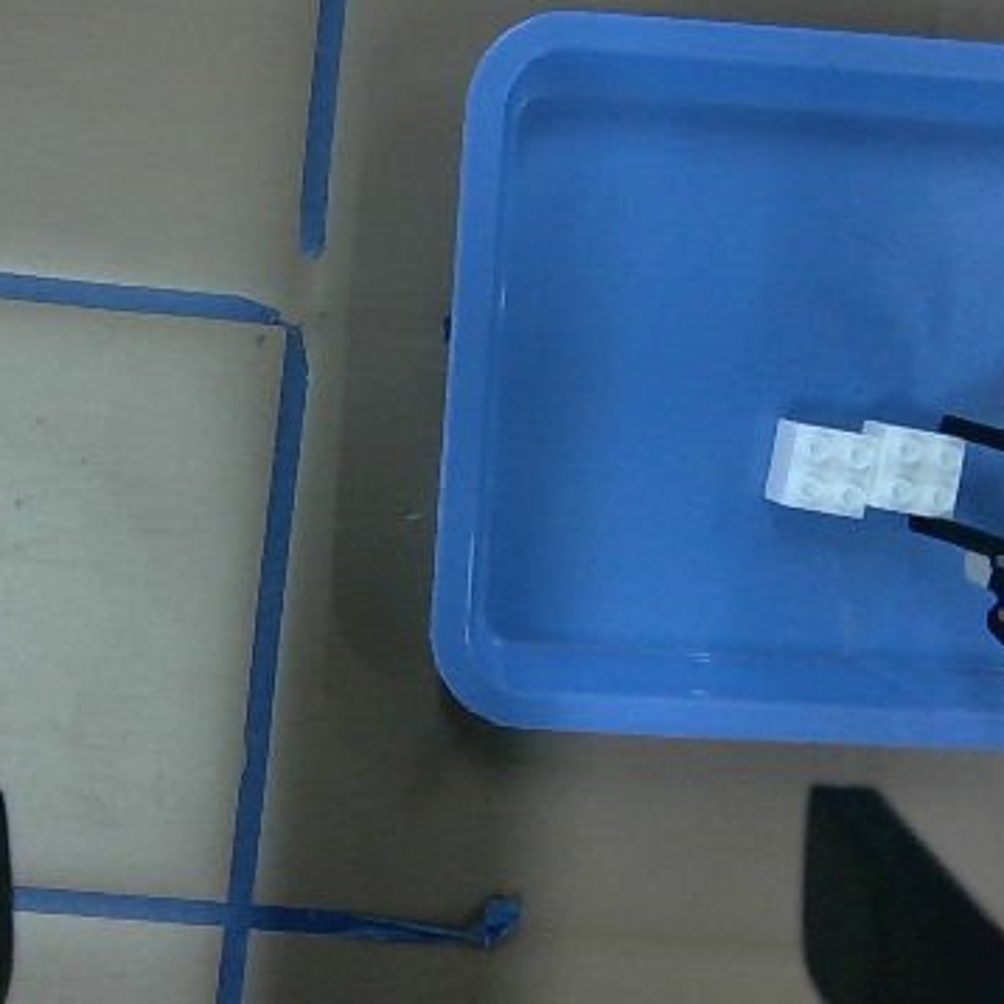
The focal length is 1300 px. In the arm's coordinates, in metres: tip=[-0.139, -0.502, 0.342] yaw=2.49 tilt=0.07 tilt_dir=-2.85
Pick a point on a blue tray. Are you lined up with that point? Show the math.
Blue tray: at (733, 231)
Where the gripper would land: (307, 442)
Error right in the picture ≈ 0.168 m
Error up in the picture ≈ 0.082 m
Picture right, in the arm's axes = (cos(yaw), sin(yaw)) = (cos(2.49), sin(2.49)) = (-0.795, 0.606)
Picture up, in the arm's axes = (-sin(yaw), cos(yaw)) = (-0.606, -0.795)
Move = error right × picture right + error up × picture up = 0.168 × (-0.795, 0.606) + 0.082 × (-0.606, -0.795) = (-0.183, 0.037) m
New position = tip + move = (-0.139, -0.502) + (-0.183, 0.037) = (-0.322, -0.465) m
Length of the move = √((-0.183)² + 0.037²) = 0.187 m
Lined up (within 0.02 m)? 0.187 ≥ 0.02, so no
